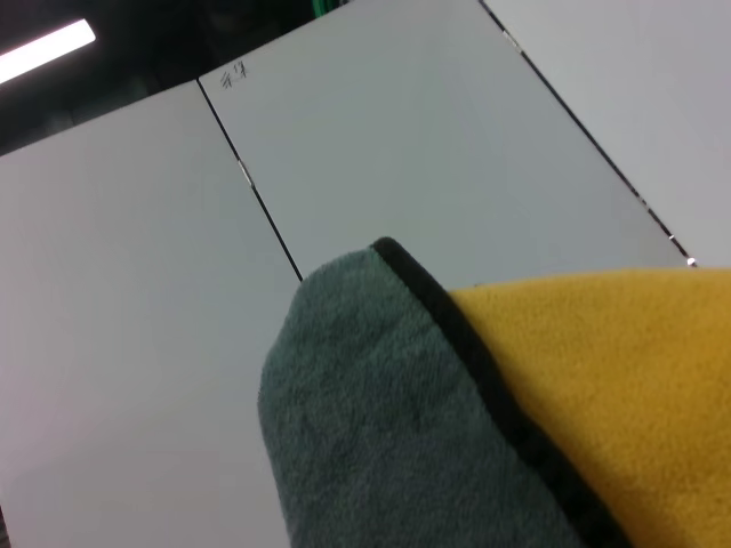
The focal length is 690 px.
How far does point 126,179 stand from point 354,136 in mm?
286

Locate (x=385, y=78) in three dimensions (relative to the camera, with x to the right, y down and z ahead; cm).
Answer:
(1.6, -25.1, 87.9)

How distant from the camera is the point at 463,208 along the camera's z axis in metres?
0.795

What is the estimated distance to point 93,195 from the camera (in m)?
0.852

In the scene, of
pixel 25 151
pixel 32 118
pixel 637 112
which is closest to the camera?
pixel 637 112

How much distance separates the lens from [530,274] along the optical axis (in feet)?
2.477

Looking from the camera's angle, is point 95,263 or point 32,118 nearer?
point 95,263

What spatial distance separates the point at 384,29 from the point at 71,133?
16.72 inches

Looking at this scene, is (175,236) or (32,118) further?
(32,118)

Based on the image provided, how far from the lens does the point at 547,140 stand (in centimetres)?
81.5

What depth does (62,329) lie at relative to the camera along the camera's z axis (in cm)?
78.7

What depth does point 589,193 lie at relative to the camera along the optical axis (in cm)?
78.2

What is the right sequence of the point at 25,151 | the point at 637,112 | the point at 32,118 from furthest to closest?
the point at 32,118
the point at 25,151
the point at 637,112

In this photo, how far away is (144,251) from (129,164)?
0.125 metres

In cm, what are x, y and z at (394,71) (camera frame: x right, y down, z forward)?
(2.7, -26.0, 88.1)

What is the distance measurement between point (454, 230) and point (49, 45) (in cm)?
183.5

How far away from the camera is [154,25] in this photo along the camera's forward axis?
7.266 ft

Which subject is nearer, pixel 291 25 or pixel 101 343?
pixel 101 343

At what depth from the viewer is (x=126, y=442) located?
0.732 metres

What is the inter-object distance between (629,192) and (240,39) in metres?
1.784

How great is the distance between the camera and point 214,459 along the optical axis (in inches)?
28.26

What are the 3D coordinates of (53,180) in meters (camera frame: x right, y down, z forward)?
(-0.397, -0.118, 0.866)

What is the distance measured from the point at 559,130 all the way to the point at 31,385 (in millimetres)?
663
